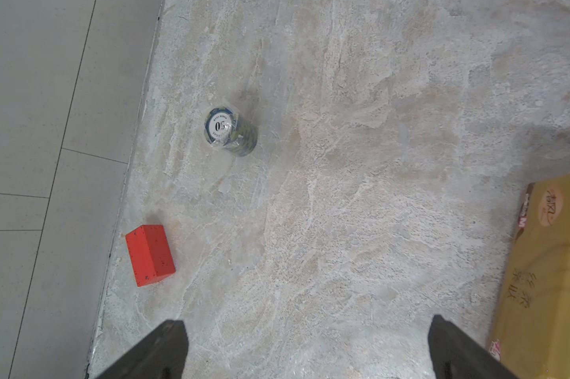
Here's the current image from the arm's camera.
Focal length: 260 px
**Question:** Estimate the camouflage-patterned roll at (x=230, y=132)'s real width, not how big it looks in the image. No need to be exact.
**Answer:** 0.04 metres

**Question:** What is the distance between the camera and the camouflage-patterned roll at (x=230, y=132)? No need to be exact.
**Answer:** 0.26 metres

**Question:** Measure the red block at (x=146, y=239) to the camouflage-patterned roll at (x=230, y=132), straight line. No need to be exact.
**Answer:** 0.15 metres

